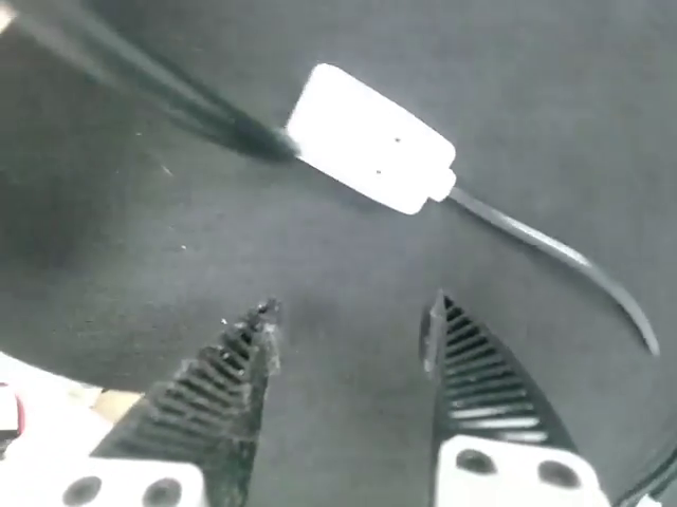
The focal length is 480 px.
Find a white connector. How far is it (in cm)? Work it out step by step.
Position in the image: (351, 132)
Edge pixels: (298, 101), (448, 191)
Size in the image = √((448 - 298)² + (191 - 101)²) = 175 px
Actual size ≈ 6.2 cm
Distance = focal length × actual size / size in the image = 480 × 6.2 / 175 = 17.0 cm
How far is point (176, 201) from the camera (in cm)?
17.5
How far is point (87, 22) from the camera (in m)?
0.151
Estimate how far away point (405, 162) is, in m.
0.166
